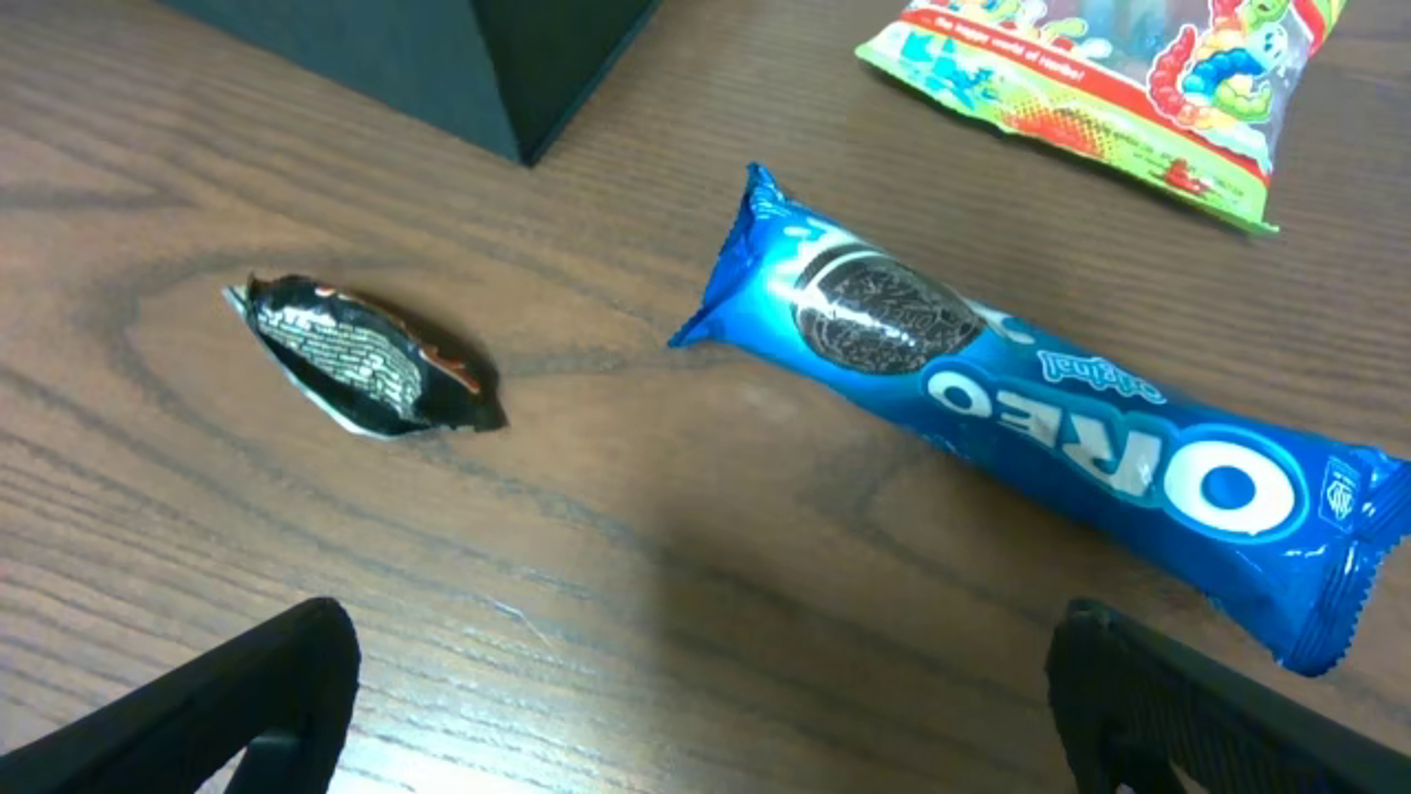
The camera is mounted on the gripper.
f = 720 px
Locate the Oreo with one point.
(x=1059, y=420)
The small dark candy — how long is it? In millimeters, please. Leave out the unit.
85
